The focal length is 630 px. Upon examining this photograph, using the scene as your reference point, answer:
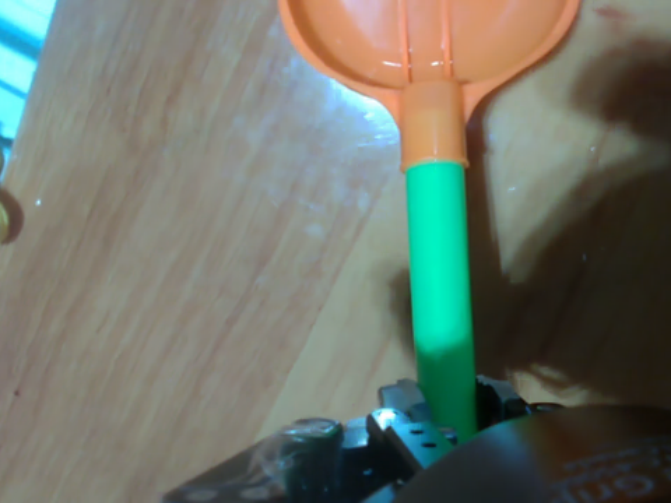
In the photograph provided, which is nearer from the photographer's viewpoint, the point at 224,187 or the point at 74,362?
the point at 224,187

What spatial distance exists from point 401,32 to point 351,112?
57mm

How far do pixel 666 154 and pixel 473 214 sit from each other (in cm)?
7.6

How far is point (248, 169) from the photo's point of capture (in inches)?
11.00

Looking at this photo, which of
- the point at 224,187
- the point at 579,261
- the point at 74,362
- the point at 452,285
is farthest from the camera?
the point at 74,362

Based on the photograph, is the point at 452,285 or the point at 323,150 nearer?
the point at 452,285

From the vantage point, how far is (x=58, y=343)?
320 mm

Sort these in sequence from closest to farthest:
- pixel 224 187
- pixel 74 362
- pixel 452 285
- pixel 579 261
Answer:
pixel 452 285 → pixel 579 261 → pixel 224 187 → pixel 74 362

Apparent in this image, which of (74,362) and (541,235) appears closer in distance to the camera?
(541,235)

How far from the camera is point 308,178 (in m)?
0.28

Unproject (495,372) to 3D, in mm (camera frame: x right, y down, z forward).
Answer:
(71, 53, 280)

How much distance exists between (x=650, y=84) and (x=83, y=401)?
298mm

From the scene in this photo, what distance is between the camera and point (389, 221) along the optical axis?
0.27m

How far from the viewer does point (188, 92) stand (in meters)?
0.28

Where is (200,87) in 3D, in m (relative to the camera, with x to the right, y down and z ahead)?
(-0.058, -0.071, 0.275)

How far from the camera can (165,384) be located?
12.37 inches

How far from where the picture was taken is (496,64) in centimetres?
21.0

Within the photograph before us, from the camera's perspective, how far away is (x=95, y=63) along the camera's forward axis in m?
0.28

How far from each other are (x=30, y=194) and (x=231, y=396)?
137mm

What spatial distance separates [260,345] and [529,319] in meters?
0.12

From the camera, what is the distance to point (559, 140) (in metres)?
0.25

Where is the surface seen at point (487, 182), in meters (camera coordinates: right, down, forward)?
(0.062, -0.028, 0.261)

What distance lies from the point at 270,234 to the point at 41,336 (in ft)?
0.44
